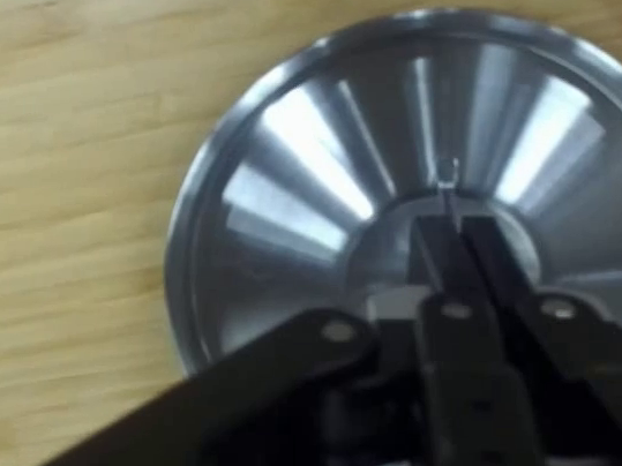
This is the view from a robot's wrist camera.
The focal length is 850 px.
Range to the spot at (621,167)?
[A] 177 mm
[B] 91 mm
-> [A]
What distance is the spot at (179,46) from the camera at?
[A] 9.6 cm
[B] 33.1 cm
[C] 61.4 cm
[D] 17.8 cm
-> [D]
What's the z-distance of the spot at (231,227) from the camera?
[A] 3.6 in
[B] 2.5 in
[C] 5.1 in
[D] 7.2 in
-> [D]
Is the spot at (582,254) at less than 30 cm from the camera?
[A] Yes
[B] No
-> [A]
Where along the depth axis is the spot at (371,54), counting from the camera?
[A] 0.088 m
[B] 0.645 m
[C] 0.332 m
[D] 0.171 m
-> [D]
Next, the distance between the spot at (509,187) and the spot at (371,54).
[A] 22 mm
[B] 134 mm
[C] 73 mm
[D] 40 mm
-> [D]
